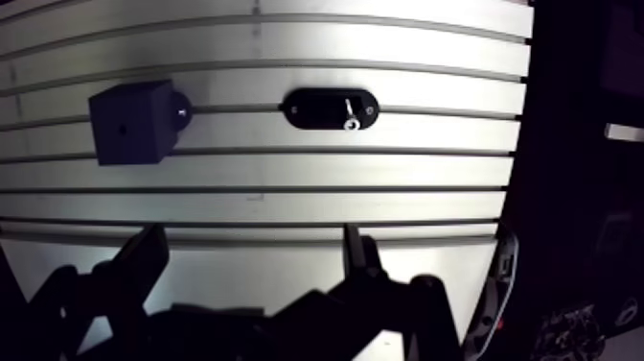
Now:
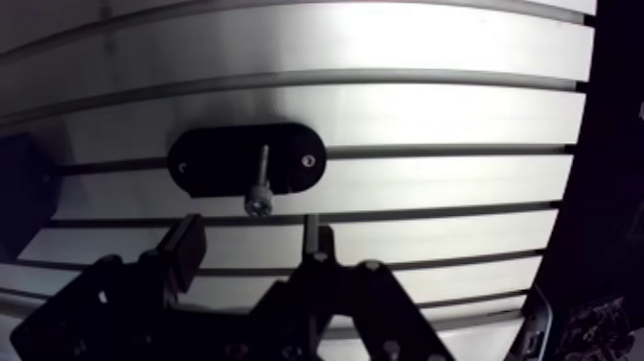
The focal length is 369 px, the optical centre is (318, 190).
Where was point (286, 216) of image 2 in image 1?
[349, 149]
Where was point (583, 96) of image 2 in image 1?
[524, 85]
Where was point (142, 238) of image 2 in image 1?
[250, 162]
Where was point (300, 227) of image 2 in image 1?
[358, 155]
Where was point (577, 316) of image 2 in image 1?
[549, 321]
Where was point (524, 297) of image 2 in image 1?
[496, 225]
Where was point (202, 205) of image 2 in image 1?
[298, 138]
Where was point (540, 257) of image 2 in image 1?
[504, 193]
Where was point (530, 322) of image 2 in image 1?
[502, 246]
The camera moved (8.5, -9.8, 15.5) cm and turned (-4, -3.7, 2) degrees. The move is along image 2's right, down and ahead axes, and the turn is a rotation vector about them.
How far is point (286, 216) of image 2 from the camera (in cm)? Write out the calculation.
Match in image 1: (349, 149)
Lens distortion: small
Corrected for the turn = (349, 149) rotated by (4, 3.7, -2) degrees = (372, 121)
Disparity in y = 121 - 216 = -95 px
Pixels from centre = 121 - 190 = -69 px
Depth = (focal length × move down - pixels from centre × move ahead) / disparity = (369 × (-9.8) - (-69) × 15.5) / (-95) = (-3616.2 - (-1069.5)) / (-95) = -2546.7 / (-95) = 26.8 cm
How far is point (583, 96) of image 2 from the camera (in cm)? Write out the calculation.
Match in image 1: (524, 85)
Lens distortion: too large to triangulate
Depth by eye ≈ 21.2 cm
